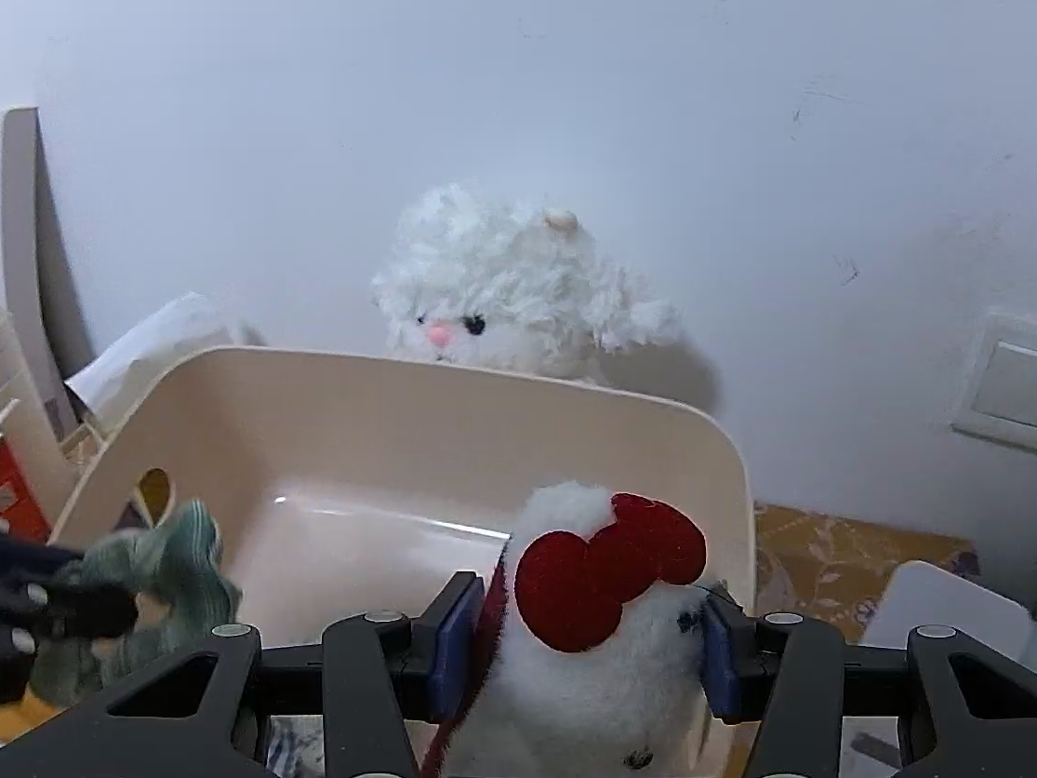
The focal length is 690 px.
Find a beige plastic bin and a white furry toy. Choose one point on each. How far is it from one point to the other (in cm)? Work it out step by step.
Beige plastic bin: at (350, 482), depth: about 37.1 cm
White furry toy: at (499, 285), depth: about 31.3 cm
Gap in the image plane: about 13.5 cm
Depth gap = 37.1 - 31.3 = 5.8 cm
Straight-line distance = sqrt(gap in the image plane^2 + depth gap^2) = sqrt(13.5^2 + 5.8^2) = 14.7 cm
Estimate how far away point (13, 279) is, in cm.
45.4
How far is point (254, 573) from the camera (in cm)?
35.5
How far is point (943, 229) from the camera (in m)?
0.34
